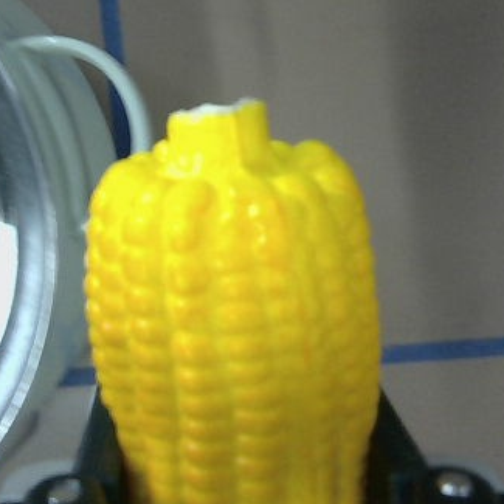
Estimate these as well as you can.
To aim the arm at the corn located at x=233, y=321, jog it 0.004m to the left and 0.039m up.
